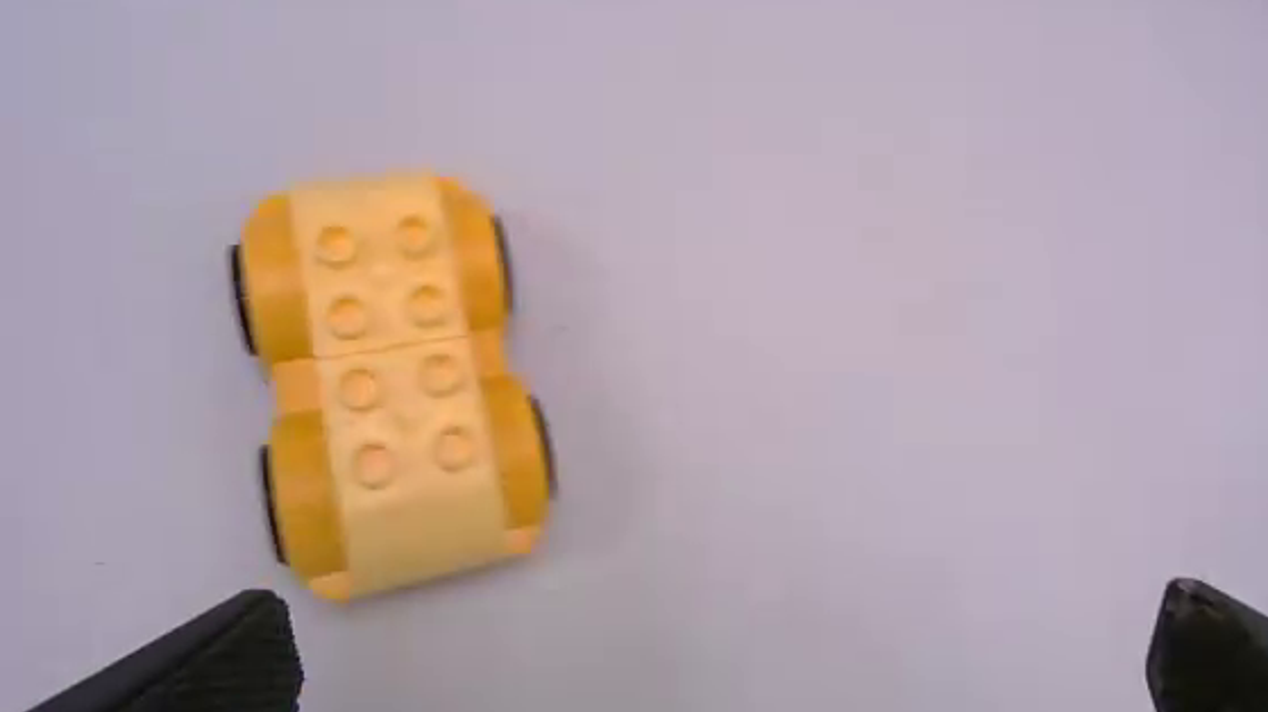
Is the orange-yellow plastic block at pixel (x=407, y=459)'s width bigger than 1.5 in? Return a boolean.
True
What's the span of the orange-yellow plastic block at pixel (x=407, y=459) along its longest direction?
8.9 cm.
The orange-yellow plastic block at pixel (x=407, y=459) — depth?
18.2 cm.
